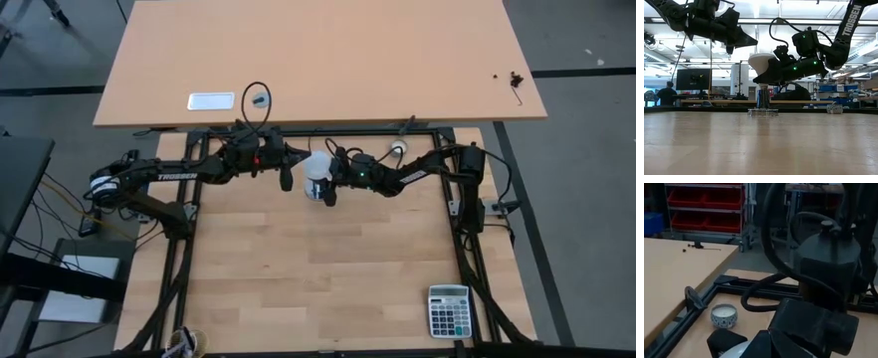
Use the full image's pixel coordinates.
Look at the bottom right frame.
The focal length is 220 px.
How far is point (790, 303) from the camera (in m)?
0.195
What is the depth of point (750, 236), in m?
3.486
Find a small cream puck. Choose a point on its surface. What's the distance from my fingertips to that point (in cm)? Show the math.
Where the fingertips would meet: at (770, 340), depth ≈ 11.0 cm
Small cream puck: at (723, 316), depth ≈ 51.7 cm
Ahead = object depth - fingertip depth = 51.7 - 11.0 = 40.7 cm
Right of the fingertips ≈ -7.2 cm
Down from the fingertips ≈ 1.6 cm
Total distance = √(ahead² + right² + down²) = √(40.7² + (-7.2)² + 1.6²) = 41.4 cm
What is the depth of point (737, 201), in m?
3.038
